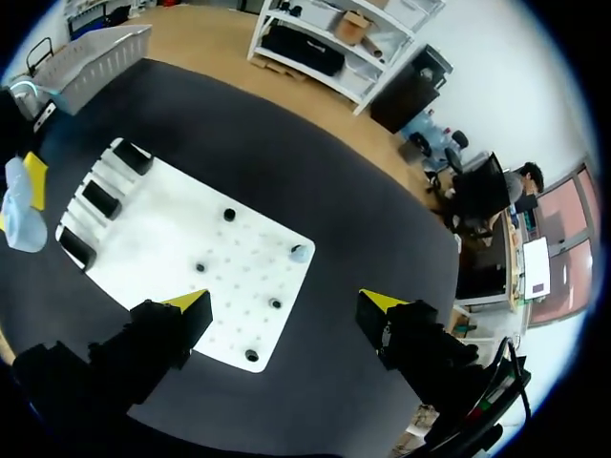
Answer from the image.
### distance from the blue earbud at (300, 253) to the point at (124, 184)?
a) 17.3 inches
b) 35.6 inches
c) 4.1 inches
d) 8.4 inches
d

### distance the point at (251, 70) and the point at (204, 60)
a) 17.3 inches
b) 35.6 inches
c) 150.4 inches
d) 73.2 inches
a

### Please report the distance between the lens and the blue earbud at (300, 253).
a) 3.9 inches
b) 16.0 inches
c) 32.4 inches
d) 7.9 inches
d

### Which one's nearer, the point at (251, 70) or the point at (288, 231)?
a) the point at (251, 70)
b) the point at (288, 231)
b

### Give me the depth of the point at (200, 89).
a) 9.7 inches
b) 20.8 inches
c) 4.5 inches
a

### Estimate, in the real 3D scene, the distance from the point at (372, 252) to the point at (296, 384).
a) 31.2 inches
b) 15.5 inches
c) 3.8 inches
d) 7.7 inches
d

